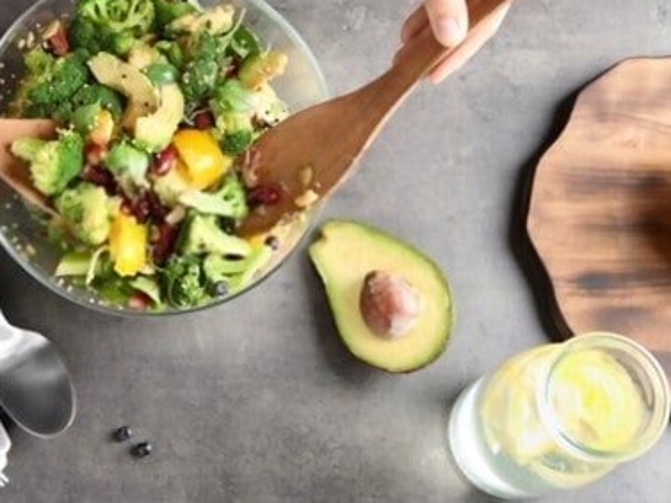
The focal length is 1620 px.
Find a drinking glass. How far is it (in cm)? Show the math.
Position in the image: (559, 416)
Edges: (452, 454), (664, 377)
Apparent size = sqrt((664 - 452)^2 + (454 - 377)^2) = 226 px
Physical size ≈ 13.2 cm
Distance from the camera = focal length * physical size / apparent size = 1620 * 13.2 / 226 = 94.6 cm
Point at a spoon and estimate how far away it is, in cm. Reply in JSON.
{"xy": [31, 377], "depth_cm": 99.5}
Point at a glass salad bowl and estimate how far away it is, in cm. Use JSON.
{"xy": [111, 167], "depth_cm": 91.0}
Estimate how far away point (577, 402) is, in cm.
94.4
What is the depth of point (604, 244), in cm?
101.7
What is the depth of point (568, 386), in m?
0.944
